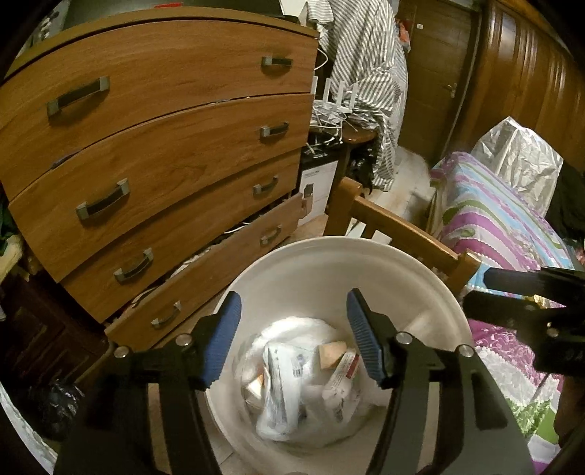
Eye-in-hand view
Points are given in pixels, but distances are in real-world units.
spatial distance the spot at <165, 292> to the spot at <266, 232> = 16 in
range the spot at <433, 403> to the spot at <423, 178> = 78 in
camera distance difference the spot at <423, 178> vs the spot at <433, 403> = 61 in
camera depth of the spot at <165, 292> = 20 in
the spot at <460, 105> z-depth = 59 in
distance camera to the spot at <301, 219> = 40 in
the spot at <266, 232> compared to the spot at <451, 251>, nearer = the spot at <451, 251>
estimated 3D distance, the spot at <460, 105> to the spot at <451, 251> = 95 in
